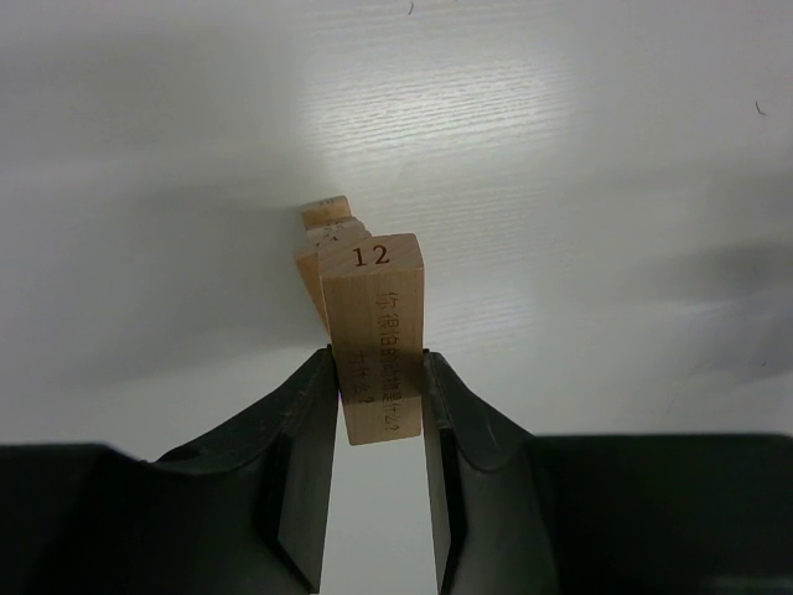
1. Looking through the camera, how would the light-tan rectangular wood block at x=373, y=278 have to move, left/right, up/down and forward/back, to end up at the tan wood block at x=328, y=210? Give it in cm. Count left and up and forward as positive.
[+3.0, +4.0, +13.0]
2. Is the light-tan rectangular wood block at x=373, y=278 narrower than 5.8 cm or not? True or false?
true
